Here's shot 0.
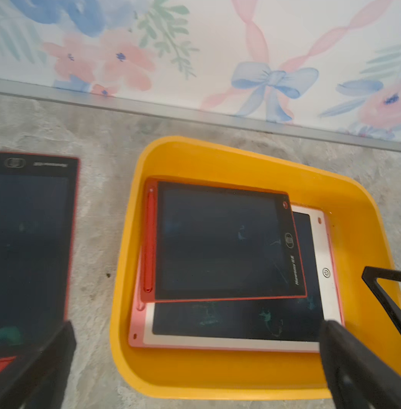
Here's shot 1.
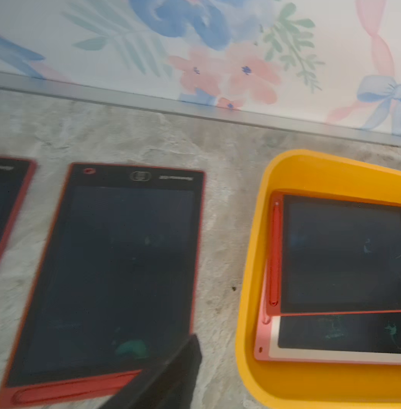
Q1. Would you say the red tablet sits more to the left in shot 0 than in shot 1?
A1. yes

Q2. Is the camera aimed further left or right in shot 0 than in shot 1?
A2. right

